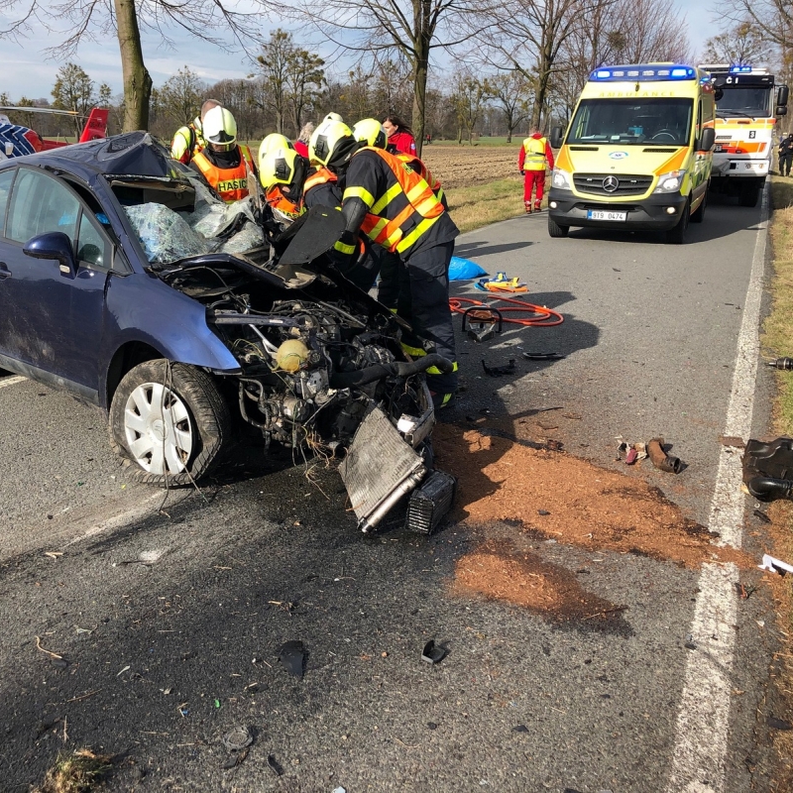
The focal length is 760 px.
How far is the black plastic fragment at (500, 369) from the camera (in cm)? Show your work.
Endpoints: (482, 368), (515, 366)
Actual size ~ 27.8 cm
Size in pixels = sqrt((515 - 482)**2 + (368 - 366)**2) = 33 px
Depth = focal length * actual size / size in pixels = 760 * 27.8 / 33 = 640.2 cm
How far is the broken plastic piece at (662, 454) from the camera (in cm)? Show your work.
Endpoints: (649, 440), (678, 473)
Actual size ~ 26.2 cm
Size in pixels = sqrt((678 - 649)**2 + (473 - 440)**2) = 44 px
Depth = focal length * actual size / size in pixels = 760 * 26.2 / 44 = 452.5 cm
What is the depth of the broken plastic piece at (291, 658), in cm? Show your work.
Endpoints: (298, 640), (298, 677)
Actual size ~ 14.1 cm
Size in pixels = 677 - 640 = 37 px
Depth = focal length * actual size / size in pixels = 760 * 14.1 / 37 = 289.6 cm
